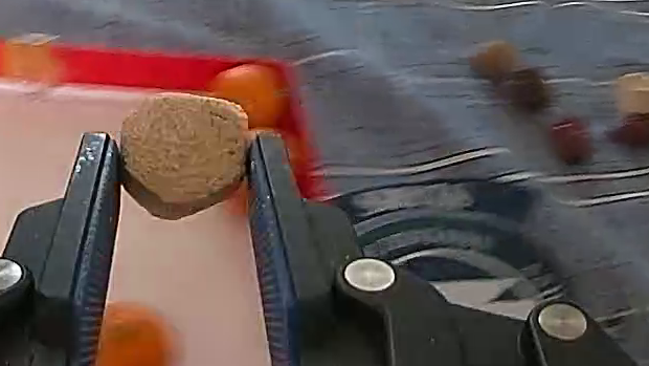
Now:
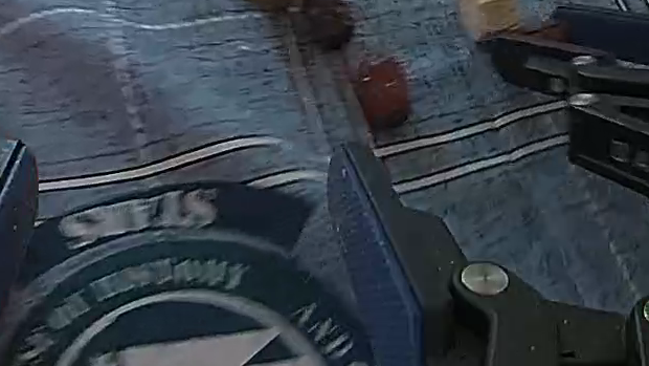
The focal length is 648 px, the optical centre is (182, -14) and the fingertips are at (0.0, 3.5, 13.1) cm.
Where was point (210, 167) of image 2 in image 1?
[467, 167]
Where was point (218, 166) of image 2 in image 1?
[472, 167]
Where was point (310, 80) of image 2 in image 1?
[518, 128]
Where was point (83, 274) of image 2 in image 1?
[375, 232]
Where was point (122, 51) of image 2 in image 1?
[402, 86]
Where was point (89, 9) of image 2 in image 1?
[367, 58]
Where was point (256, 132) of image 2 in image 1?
[497, 146]
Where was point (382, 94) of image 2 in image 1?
[575, 138]
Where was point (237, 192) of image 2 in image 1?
[484, 185]
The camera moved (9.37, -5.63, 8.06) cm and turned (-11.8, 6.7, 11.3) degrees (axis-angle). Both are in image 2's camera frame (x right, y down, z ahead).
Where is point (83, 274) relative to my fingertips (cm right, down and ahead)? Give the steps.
Same point in image 1: (375, 232)
Lens distortion: too large to triangulate
Depth ~ 18.8 cm
Right of the camera ~ -3.1 cm
Down from the camera ~ 9.0 cm
Offset = (right, down, depth) - fingertips = (-3.1, 9.0, 18.8) - (0.0, 3.5, 13.1) = (-3.1, 5.5, 5.7) cm
Is that point where the fingertips would close? no
